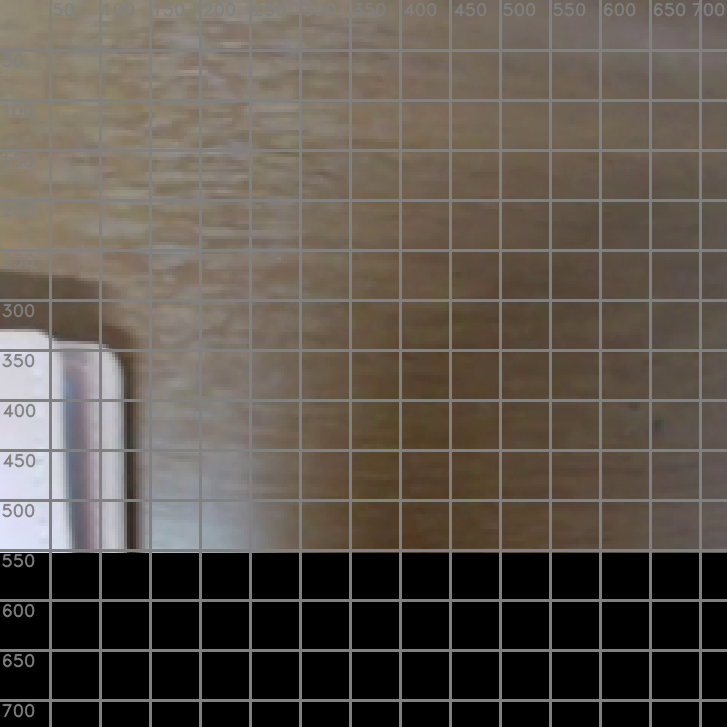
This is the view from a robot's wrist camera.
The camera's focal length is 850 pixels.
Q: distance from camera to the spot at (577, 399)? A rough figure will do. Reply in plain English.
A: Depth: 13 cm.
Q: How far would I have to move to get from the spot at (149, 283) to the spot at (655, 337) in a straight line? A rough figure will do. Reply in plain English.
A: I'd say 8 cm.
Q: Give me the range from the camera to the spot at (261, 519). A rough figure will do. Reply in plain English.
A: It's about 13 cm away.
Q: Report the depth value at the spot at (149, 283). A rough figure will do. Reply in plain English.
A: I'd estimate 13 cm.
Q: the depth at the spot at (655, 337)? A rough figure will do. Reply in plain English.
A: I'd estimate 13 cm.
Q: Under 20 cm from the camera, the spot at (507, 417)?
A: yes
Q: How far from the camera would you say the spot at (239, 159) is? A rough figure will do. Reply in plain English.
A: Somewhere near 13 cm.
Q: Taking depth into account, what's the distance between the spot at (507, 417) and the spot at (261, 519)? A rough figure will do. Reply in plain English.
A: Straight line: 4 cm.
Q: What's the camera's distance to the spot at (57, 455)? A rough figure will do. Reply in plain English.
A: Roughly 12 cm from the viewpoint.
